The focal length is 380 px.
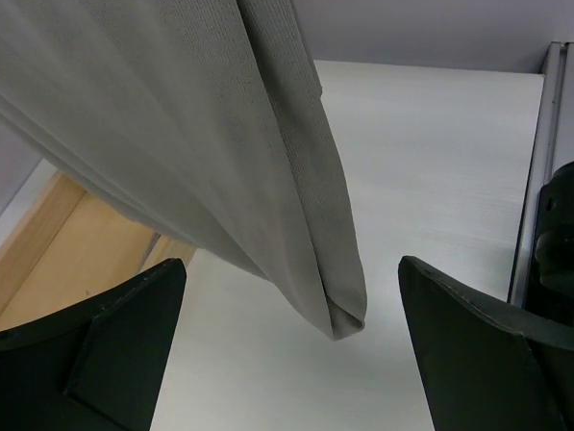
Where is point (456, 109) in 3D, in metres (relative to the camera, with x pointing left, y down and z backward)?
(-0.210, -0.132, -0.464)

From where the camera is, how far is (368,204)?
0.432 metres

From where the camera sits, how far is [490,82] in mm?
471

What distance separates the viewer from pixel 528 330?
0.249 feet

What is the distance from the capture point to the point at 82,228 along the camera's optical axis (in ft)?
1.716

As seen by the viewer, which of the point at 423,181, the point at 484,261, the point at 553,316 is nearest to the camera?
the point at 553,316

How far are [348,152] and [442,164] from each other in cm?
11.2

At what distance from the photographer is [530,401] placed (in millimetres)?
67

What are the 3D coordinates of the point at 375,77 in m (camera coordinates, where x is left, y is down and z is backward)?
(-0.123, -0.192, -0.524)

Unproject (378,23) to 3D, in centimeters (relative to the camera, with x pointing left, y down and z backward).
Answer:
(-12.9, -27.0, -52.7)

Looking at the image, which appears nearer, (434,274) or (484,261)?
(434,274)

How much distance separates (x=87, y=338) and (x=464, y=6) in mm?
555

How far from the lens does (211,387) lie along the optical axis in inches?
14.96

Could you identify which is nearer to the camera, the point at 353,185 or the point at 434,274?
the point at 434,274

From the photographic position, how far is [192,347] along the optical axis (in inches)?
15.94

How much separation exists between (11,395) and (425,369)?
109 mm

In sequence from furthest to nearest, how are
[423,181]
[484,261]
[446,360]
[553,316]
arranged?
[423,181], [484,261], [553,316], [446,360]

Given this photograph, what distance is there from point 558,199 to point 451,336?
0.711 feet

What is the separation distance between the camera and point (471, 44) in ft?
1.661

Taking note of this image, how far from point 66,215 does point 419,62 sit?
0.559 metres

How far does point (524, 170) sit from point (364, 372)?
27.4 centimetres

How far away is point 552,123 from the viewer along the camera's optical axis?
426mm

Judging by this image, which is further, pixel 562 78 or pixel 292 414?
pixel 562 78
